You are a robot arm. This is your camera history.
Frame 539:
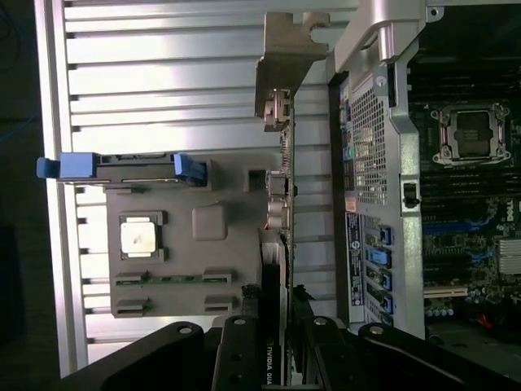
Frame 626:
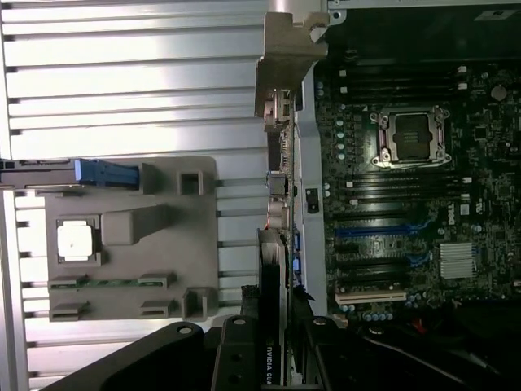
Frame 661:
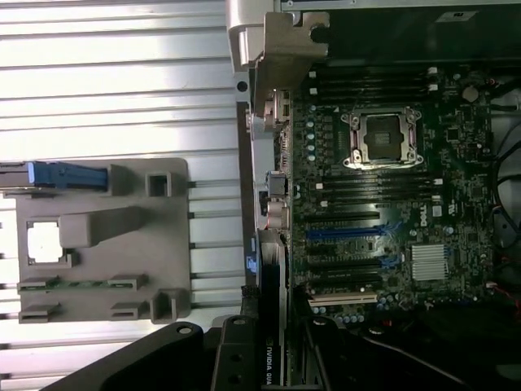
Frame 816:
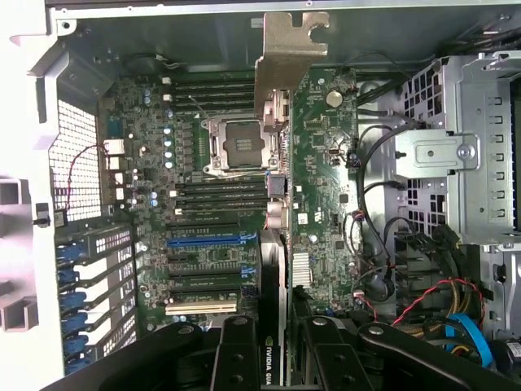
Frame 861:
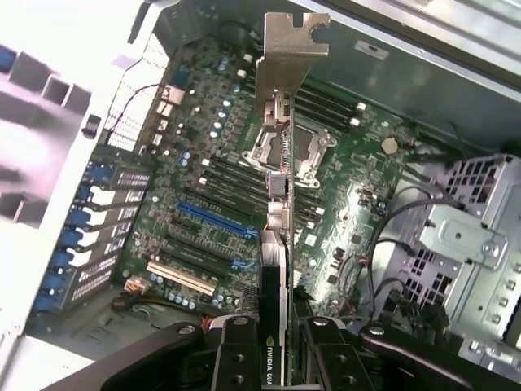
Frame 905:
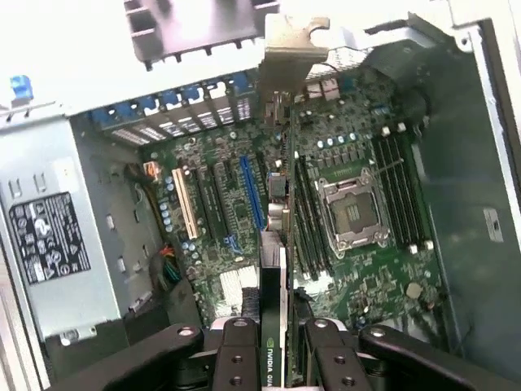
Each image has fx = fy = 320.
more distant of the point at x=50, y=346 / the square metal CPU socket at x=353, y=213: the square metal CPU socket at x=353, y=213
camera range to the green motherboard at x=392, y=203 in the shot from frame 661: 403 millimetres
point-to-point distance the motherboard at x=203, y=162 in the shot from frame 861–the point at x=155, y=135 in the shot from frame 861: 65 millimetres
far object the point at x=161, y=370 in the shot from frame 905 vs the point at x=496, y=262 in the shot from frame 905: the point at x=496, y=262 in the shot from frame 905
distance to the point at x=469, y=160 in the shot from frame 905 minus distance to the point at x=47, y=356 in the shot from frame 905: 43 millimetres
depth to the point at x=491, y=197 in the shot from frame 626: 407 millimetres
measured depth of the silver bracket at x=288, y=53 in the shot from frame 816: 116 millimetres
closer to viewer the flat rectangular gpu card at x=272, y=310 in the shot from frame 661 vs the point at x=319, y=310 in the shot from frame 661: the flat rectangular gpu card at x=272, y=310 in the shot from frame 661
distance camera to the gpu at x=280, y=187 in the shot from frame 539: 148 millimetres
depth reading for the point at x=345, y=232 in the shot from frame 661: 402 millimetres
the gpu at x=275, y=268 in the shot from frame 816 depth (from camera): 134 millimetres
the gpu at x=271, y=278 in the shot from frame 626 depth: 139 millimetres
